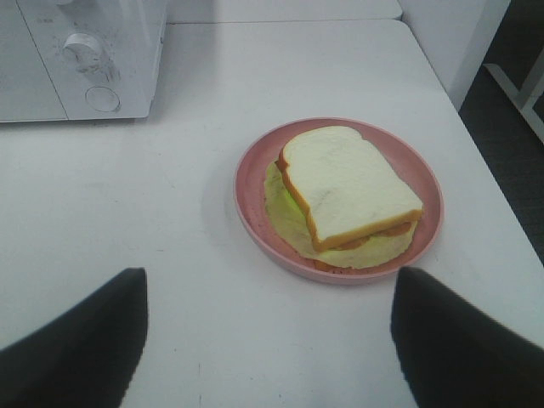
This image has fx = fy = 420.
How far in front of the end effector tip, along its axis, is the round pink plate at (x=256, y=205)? 30.2 cm
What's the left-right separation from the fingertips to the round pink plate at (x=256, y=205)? 1.0 cm to the left
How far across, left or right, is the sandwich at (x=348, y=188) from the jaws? 7.9 cm to the right
